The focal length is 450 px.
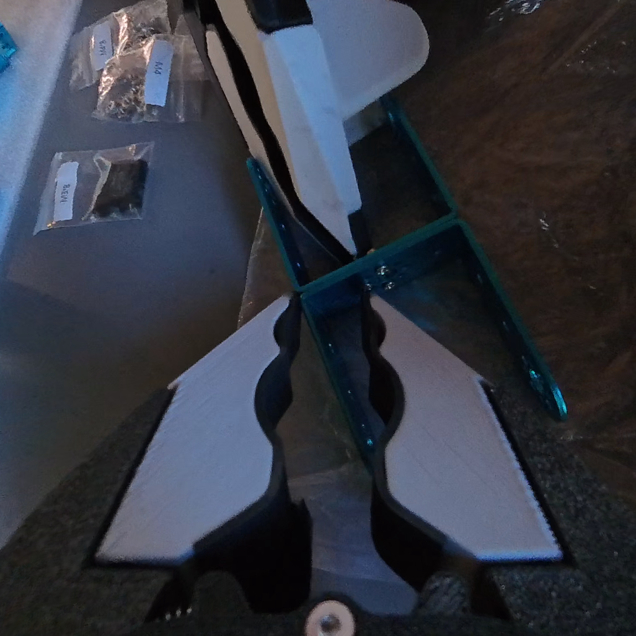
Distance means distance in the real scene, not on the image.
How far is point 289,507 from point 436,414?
0.083 meters

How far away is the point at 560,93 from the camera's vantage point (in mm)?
165

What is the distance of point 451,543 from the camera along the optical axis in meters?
0.062

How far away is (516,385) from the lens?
0.454ft

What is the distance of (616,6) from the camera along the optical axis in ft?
0.555

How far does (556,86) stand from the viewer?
16.6cm

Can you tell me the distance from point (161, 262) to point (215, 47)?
3.30 inches

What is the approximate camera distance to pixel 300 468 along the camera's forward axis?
0.493ft

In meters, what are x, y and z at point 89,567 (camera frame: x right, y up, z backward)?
(-0.031, -0.035, -0.061)

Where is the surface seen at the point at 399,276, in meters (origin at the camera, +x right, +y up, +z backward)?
(0.028, 0.014, -0.153)

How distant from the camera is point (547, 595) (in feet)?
0.182

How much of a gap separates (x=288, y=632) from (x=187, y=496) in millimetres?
28

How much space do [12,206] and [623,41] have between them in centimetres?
27.3

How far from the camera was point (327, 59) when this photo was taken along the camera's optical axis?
0.457 ft

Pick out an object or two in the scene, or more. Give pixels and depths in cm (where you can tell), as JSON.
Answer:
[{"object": "clear plastic bag", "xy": [611, 211]}, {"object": "blue H-shaped metal bracket", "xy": [415, 263], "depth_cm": 14.9}]
